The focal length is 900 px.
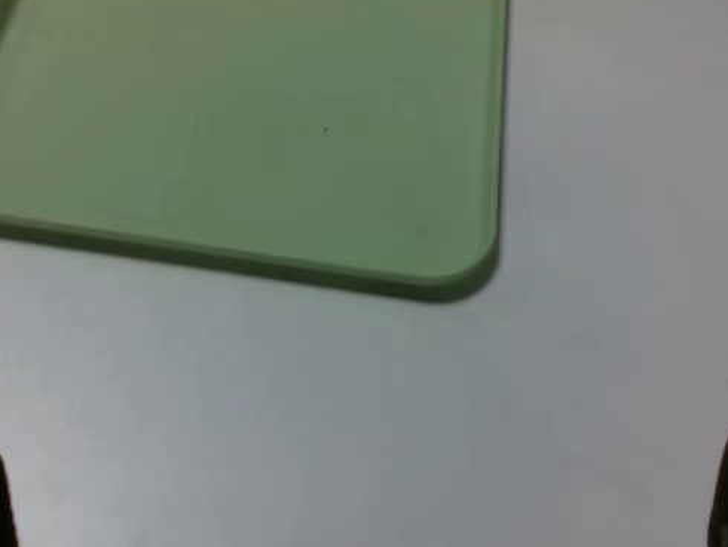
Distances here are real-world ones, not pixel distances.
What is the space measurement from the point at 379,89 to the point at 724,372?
20.4cm

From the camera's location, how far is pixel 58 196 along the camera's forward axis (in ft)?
1.307

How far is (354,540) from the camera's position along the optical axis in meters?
0.338

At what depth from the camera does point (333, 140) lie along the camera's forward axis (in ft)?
1.416

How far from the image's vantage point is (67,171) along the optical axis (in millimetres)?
406

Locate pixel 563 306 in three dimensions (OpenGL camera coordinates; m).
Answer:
(0.087, -0.015, -0.400)

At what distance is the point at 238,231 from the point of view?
0.400m

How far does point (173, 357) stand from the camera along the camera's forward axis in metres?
0.368

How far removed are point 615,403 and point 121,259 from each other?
0.713 ft

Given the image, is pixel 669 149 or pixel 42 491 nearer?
pixel 42 491

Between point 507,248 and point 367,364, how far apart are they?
0.088m

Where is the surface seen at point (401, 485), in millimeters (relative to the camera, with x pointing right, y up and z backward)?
(15, -82, -352)

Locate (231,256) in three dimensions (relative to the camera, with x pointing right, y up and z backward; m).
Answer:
(-0.058, 0.007, -0.391)

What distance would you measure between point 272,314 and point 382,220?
0.069 m

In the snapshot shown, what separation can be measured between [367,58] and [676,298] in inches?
7.42

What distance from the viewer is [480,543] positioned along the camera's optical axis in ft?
1.127

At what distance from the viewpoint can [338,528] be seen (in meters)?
0.340

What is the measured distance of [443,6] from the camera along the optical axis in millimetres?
486

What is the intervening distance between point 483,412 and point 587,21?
9.33 inches

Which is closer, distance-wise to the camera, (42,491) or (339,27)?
(42,491)
